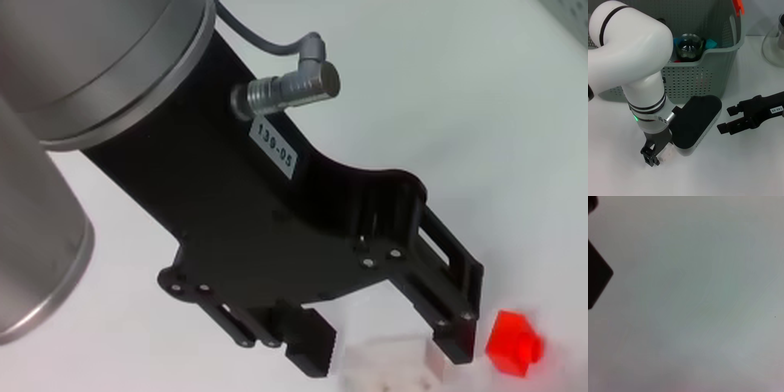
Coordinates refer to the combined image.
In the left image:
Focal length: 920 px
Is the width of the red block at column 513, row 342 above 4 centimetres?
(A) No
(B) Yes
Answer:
(A) No
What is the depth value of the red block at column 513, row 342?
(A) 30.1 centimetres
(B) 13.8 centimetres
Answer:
(A) 30.1 centimetres
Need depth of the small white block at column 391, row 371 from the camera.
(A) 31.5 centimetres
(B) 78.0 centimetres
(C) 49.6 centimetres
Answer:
(A) 31.5 centimetres
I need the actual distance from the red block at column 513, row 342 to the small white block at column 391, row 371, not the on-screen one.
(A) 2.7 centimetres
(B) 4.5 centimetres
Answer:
(B) 4.5 centimetres
